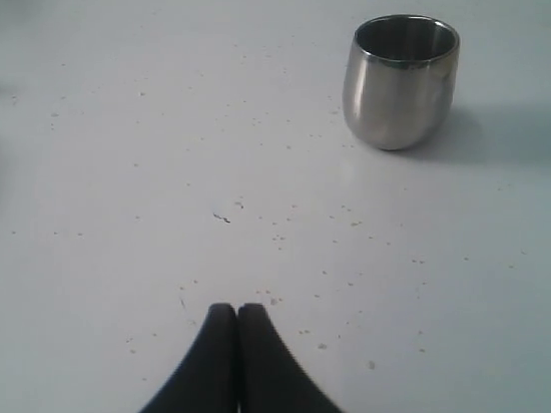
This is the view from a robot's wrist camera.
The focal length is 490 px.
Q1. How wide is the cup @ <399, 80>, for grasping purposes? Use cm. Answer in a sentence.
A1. Width-wise, the cup @ <399, 80> comes in at 7.0 centimeters.

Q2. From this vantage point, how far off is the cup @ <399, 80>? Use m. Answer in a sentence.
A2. From the lens, the cup @ <399, 80> is about 0.315 meters away.

